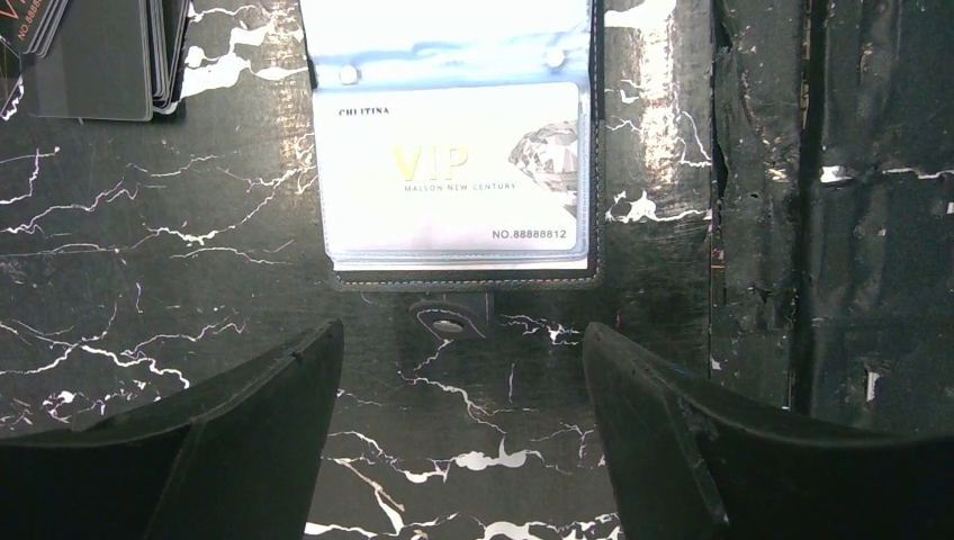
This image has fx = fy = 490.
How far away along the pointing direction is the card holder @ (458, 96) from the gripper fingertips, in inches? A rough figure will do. That'd be 3 in.
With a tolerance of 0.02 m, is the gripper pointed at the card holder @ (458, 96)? no
